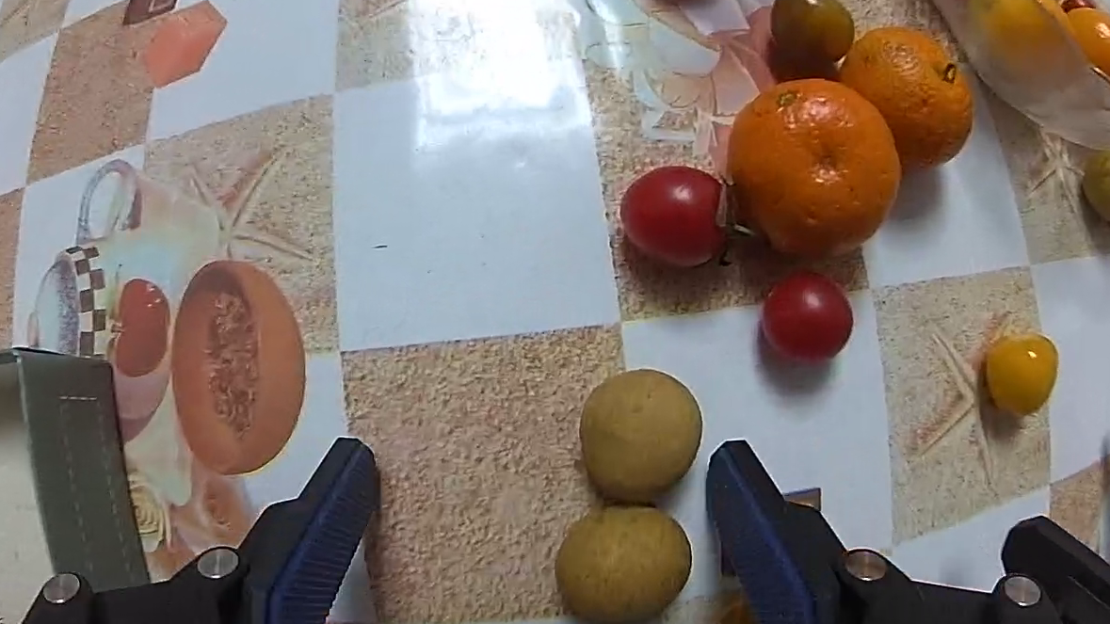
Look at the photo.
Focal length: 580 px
If the robot turned its wrist camera as little as possible so that the yellow cherry tomato at column 1021, row 364 ended up dead centre, would it turn right or left?
A) right
B) left
A
If the box drawn around the tan round fruit at column 639, row 419 is expanded until it covers the yellow cherry tomato at column 1021, row 364 too, which vertical edge of the box stays where it was, the left or right one?
A) right
B) left
B
